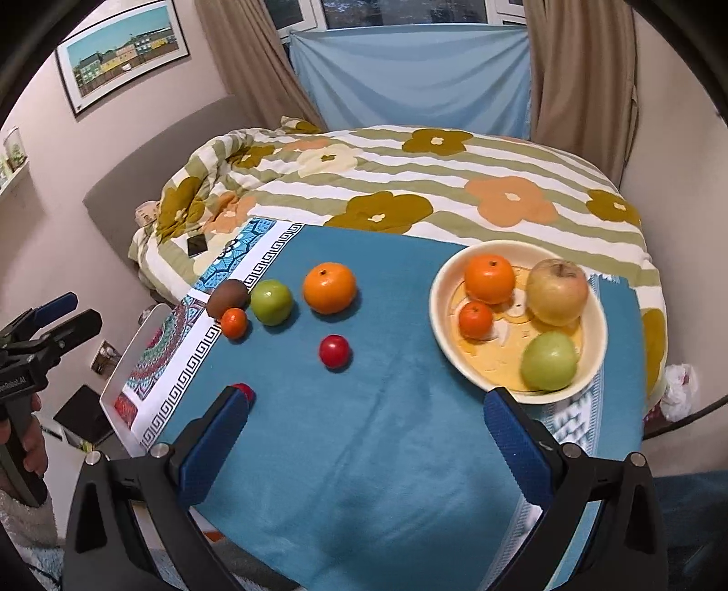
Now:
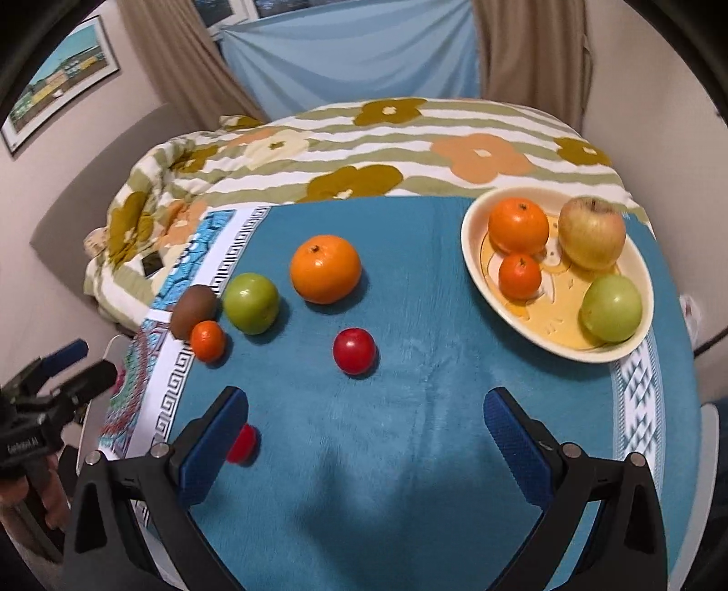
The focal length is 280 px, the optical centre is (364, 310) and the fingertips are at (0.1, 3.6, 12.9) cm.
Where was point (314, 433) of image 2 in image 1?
[292, 404]
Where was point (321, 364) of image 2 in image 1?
[310, 356]
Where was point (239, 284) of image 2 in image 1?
[264, 287]
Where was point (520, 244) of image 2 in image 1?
[485, 294]
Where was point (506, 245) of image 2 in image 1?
[473, 293]
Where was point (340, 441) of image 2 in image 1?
[308, 413]
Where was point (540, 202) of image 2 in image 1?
[517, 260]
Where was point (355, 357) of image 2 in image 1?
[333, 356]
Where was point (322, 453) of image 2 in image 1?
[293, 419]
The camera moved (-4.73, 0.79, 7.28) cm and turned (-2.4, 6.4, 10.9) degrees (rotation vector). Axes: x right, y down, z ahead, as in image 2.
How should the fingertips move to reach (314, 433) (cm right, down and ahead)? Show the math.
Same point in image 1: (292, 404)
Lens distortion: small
Corrected for the turn = (292, 404) rotated by (2.4, -6.4, -10.9) degrees = (278, 409)
Disparity in x = 278 − 314 = -36 px
Pixels from centre = 278 − 364 = -86 px
Depth = (focal length × move right − pixels from centre × move ahead) ÷ disparity = (280 × (-4.73) − (-86) × 7.28) ÷ (-36) = (-1324.4 − (-626.08)) ÷ (-36) = -698.32 ÷ (-36) = 19.4 cm
Right of the camera ≈ -3.8 cm
Down from the camera ≈ 9.2 cm
Offset = (right, down, depth) − fingertips = (-3.8, 9.2, 19.4) − (0.1, 3.6, 12.9) = (-3.9, 5.6, 6.5) cm
Would the fingertips close on that exact spot? no
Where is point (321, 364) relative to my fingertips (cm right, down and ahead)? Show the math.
Same point in image 1: (310, 356)
Lens distortion: small
Corrected for the turn = (310, 356) rotated by (2.4, -6.4, -10.9) degrees = (286, 358)
Disparity in x = 286 − 321 = -35 px
Pixels from centre = 286 − 364 = -78 px
Depth = (focal length × move right − pixels from centre × move ahead) ÷ disparity = (280 × (-4.73) − (-78) × 7.28) ÷ (-35) = (-1324.4 − (-567.84)) ÷ (-35) = -756.56 ÷ (-35) = 21.6 cm
Right of the camera = (x − centre x) × depth ÷ focal length = (321 − 364) × 21.6 ÷ 280 = -3.3 cm
Down from the camera = (y − centre y) × depth ÷ focal length = (364 − 310) × 21.6 ÷ 280 = 4.2 cm
Offset = (right, down, depth) − fingertips = (-3.3, 4.2, 21.6) − (0.1, 3.6, 12.9) = (-3.4, 0.6, 8.7) cm
Would the fingertips close on that exact spot? no
